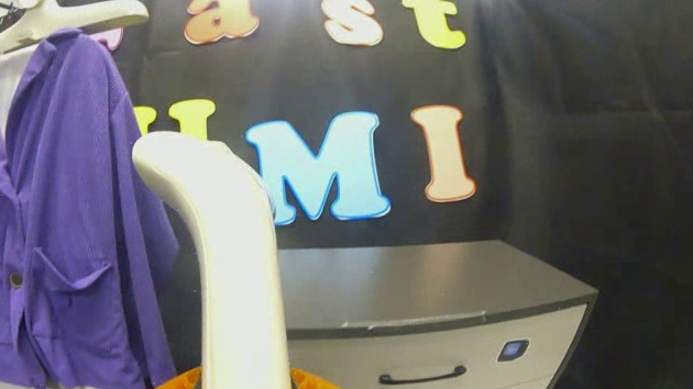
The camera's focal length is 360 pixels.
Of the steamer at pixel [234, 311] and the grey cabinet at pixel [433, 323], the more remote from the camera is the grey cabinet.
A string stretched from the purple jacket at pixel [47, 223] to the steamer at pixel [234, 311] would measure 37.9cm.
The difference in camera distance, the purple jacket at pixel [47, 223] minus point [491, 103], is -69.9cm.
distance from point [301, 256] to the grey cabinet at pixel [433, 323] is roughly 28.6cm
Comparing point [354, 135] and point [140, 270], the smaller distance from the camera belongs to point [140, 270].
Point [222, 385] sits 9.4cm from the camera.
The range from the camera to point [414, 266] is 54.9cm.
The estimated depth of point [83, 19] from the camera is 36.2cm.
